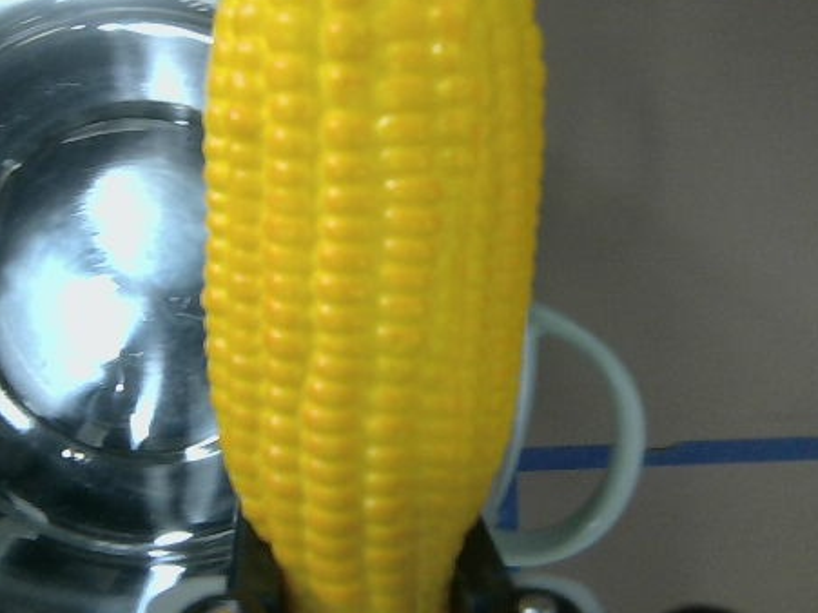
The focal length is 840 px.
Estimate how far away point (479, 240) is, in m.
0.124
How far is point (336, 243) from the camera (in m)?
0.120
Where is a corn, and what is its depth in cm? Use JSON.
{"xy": [374, 113], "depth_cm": 11.6}
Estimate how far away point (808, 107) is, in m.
0.329
